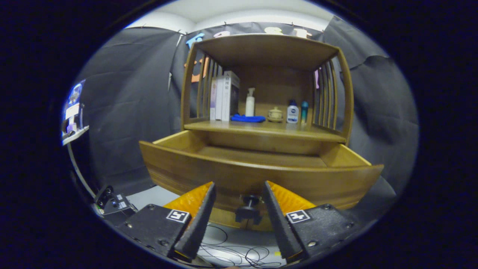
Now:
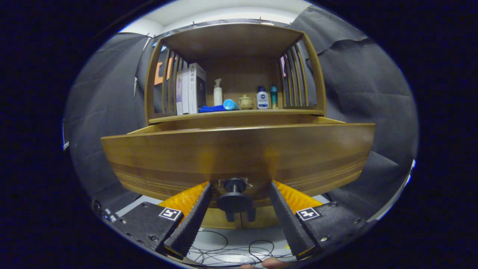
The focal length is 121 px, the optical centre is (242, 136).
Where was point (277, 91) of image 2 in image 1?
[308, 106]
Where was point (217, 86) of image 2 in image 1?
[250, 95]
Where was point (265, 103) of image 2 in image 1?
[294, 118]
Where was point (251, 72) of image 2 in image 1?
[285, 84]
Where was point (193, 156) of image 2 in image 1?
[221, 177]
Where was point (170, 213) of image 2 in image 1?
on the gripper
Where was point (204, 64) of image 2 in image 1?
[239, 70]
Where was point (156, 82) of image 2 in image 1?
[192, 80]
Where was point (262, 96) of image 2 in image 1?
[292, 110]
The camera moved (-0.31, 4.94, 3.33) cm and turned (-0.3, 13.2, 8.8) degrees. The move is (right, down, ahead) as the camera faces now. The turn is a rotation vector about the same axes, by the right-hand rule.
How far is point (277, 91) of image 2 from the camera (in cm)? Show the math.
Match in image 1: (308, 106)
Lens distortion: too large to triangulate
Estimated depth ≈ 60.8 cm
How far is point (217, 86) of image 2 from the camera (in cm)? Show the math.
Match in image 1: (250, 95)
Lens distortion: too large to triangulate
Estimated depth ≈ 56.6 cm
